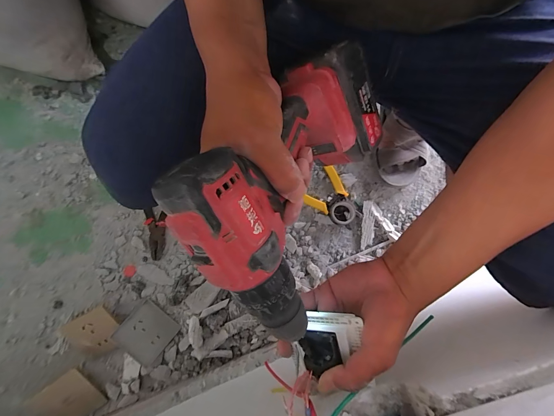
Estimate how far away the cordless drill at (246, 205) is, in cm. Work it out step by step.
Edges: (166, 227), (365, 62)
True size ≈ 23.7 cm
Size in the image = √((365 - 166)² + (227 - 62)²) = 259 px
Focal length ≈ 290 px
Distance from the camera = focal length × true size / size in the image = 290 × 23.7 / 259 = 26.5 cm
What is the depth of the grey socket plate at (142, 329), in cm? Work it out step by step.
Edges: (164, 311), (128, 354)
True size ≈ 10.1 cm
Size in the image = √((164 - 128)² + (354 - 311)²) = 56 px
Distance from the camera = focal length × true size / size in the image = 290 × 10.1 / 56 = 52.3 cm
